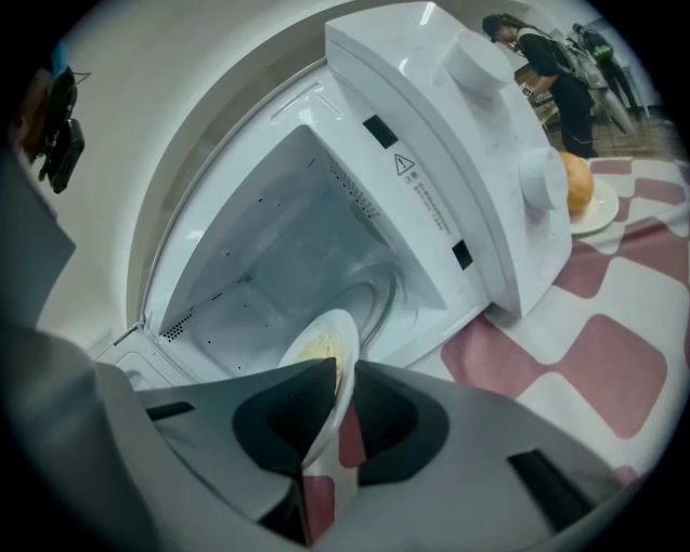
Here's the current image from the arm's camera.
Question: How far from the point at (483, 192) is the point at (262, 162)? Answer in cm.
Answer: Roughly 13 cm in a straight line.

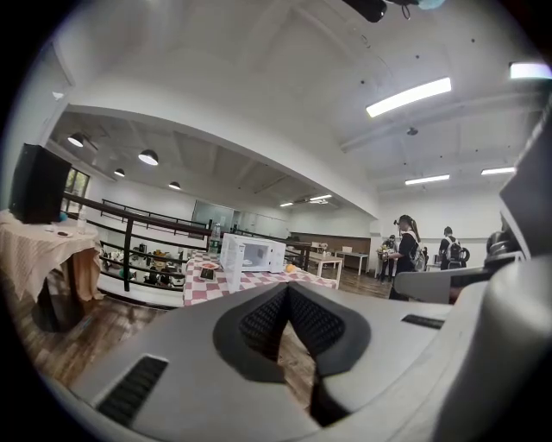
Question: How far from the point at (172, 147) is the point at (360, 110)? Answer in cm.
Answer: Roughly 480 cm in a straight line.

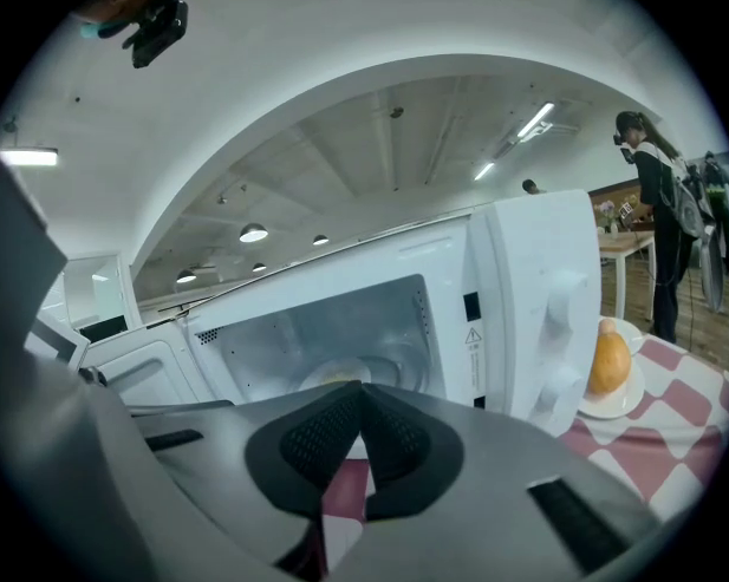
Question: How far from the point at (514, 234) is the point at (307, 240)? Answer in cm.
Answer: Roughly 509 cm in a straight line.

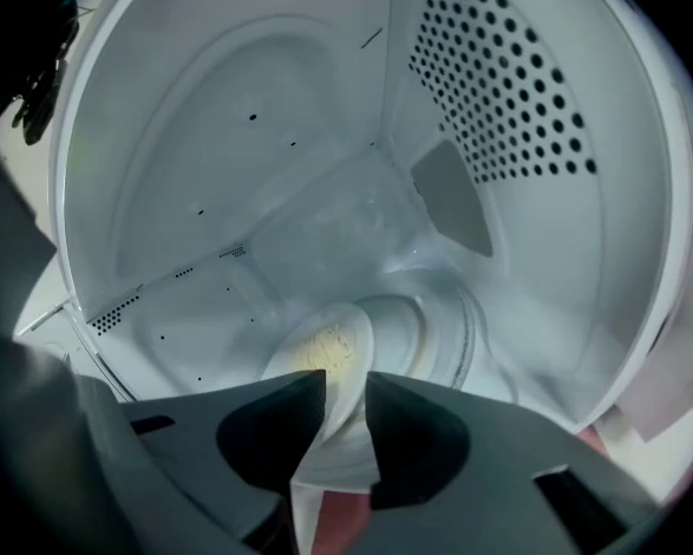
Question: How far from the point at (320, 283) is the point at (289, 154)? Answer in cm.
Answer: Roughly 20 cm in a straight line.

